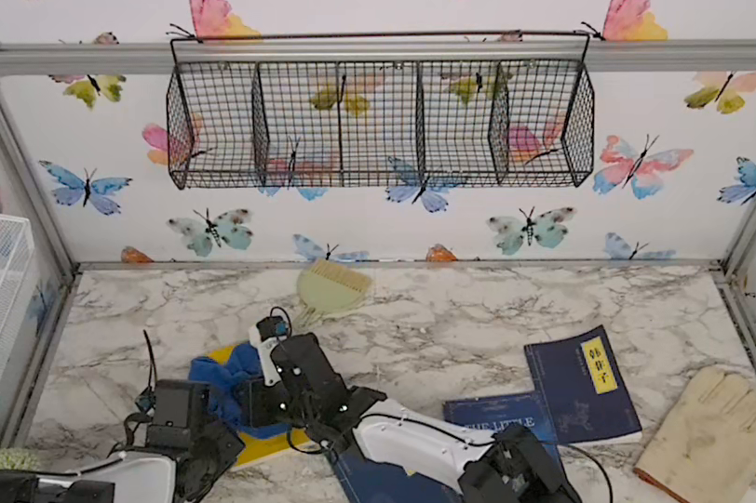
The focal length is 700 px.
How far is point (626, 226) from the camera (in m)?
1.200
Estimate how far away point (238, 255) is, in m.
1.260
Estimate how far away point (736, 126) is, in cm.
104.6
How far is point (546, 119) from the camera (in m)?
1.006
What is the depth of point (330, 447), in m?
0.827
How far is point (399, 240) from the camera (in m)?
1.239
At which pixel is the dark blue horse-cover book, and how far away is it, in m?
(577, 379), 1.069 m
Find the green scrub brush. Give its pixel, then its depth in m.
(326, 288), 1.203 m
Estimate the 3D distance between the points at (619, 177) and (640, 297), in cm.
20.9
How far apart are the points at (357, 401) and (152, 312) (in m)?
0.489
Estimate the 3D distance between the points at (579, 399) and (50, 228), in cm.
90.1
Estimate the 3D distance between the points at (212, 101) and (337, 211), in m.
0.294
